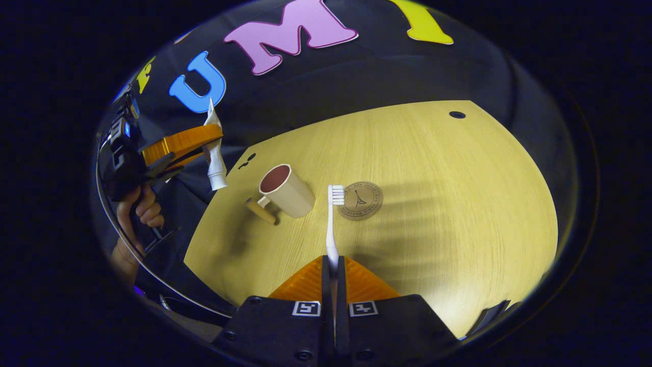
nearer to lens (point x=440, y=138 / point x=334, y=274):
point x=334, y=274
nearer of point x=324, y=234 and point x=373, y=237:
point x=373, y=237
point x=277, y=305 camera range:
6.0 cm
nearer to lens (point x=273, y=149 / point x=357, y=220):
point x=357, y=220
